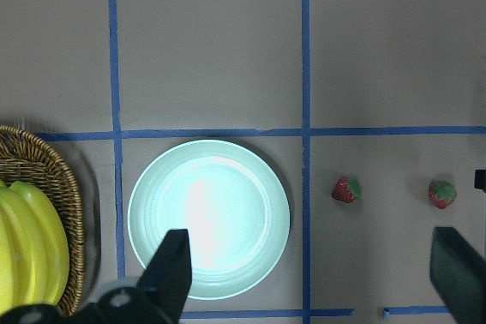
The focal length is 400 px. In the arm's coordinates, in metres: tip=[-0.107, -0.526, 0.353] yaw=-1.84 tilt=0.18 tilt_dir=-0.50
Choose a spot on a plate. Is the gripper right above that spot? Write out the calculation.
Plate: pixel (210, 188)
Spot straight below the gripper: (285, 164)
Error right in the picture ≈ -0.095 m
Error up in the picture ≈ -0.027 m
Picture right, in the arm's axes = (cos(yaw), sin(yaw)) = (cos(-1.84), sin(-1.84)) = (-0.266, -0.964)
Picture up, in the arm's axes = (-sin(yaw), cos(yaw)) = (0.964, -0.266)
Move = error right × picture right + error up × picture up = -0.095 × (-0.266, -0.964) + (-0.027) × (0.964, -0.266) = (-0.001, 0.099) m
Goal = tip + move = (-0.107, -0.526) + (-0.001, 0.099) = (-0.108, -0.427) m
Length of the move = √((-0.001)² + 0.099²) = 0.099 m
Lined up (within 0.02 m)? 0.099 ≥ 0.02, so no
